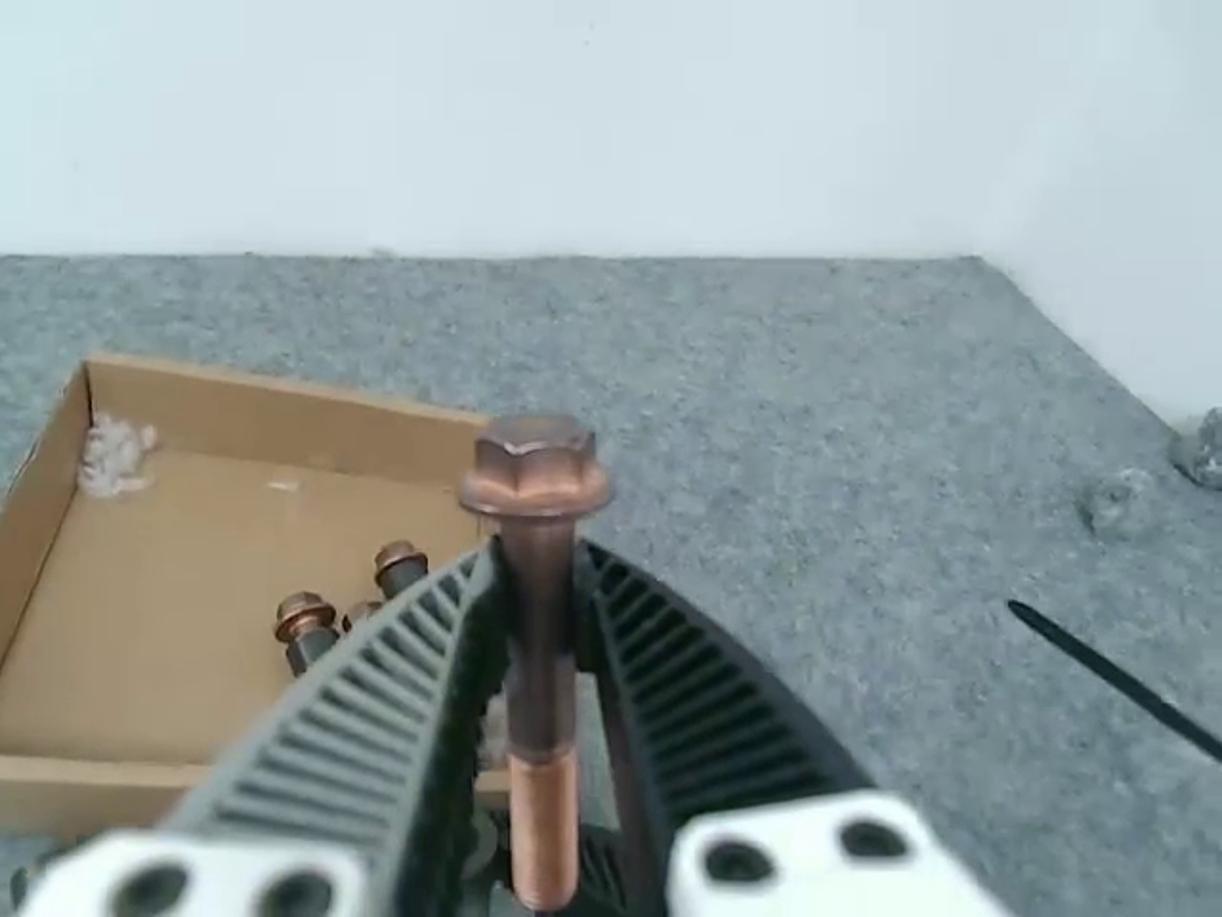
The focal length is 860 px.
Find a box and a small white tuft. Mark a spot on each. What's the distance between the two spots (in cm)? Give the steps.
Box: pixel (193, 554), depth ≈ 30.9 cm
Small white tuft: pixel (113, 453), depth ≈ 31.3 cm
Difference across the image ≈ 4.7 cm
Depth difference = 31.3 - 30.9 = 0.4 cm
Distance = √(difference across the image² + depth difference²) = √(4.7² + 0.4²) = 4.7 cm
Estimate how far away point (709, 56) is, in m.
0.48
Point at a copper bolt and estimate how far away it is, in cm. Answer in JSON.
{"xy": [537, 633], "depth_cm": 11.7}
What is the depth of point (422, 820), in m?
0.08
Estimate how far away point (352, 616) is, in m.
0.31
